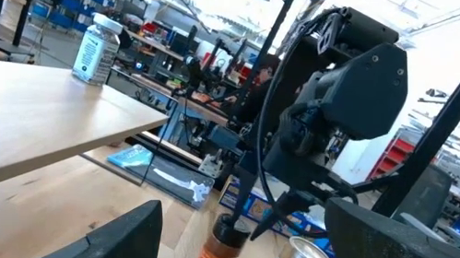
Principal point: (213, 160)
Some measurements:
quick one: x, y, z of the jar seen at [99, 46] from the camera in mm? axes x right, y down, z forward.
(-182, -182, 473)
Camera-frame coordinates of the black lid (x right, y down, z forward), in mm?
(21, 88, 355)
